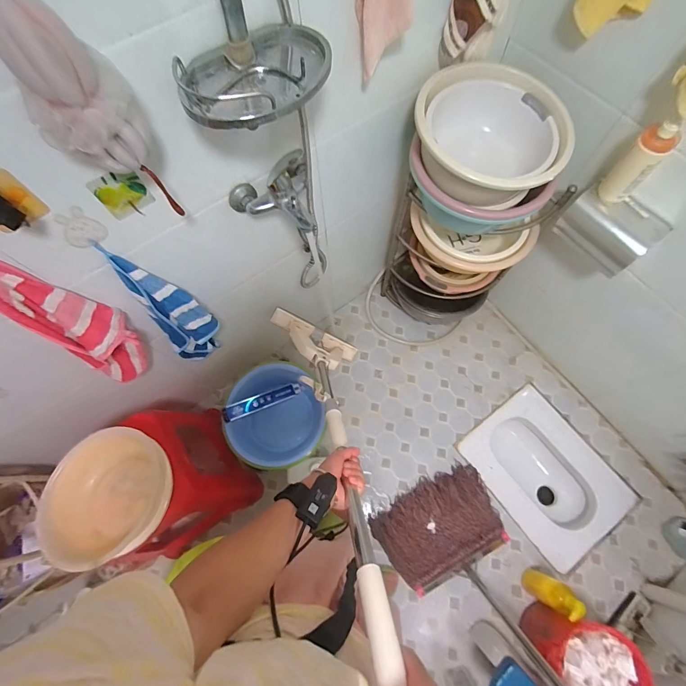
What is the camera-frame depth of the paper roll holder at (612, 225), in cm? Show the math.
Edges: (577, 197), (645, 254)
Real size across the view ≈ 22.3 cm
Size in the image = √((645 - 577)² + (254 - 197)²) = 89 px
Focal length ≈ 350 px
Distance = focal length · real size / size in the image = 350 · 22.3 / 89 = 87.7 cm
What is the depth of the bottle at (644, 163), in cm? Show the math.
Edges: (599, 200), (678, 123)
Real size across the view ≈ 24.2 cm
Size in the image = √((678 - 599)² + (200 - 123)²) = 110 px
Distance = focal length · real size / size in the image = 350 · 24.2 / 110 = 77.0 cm
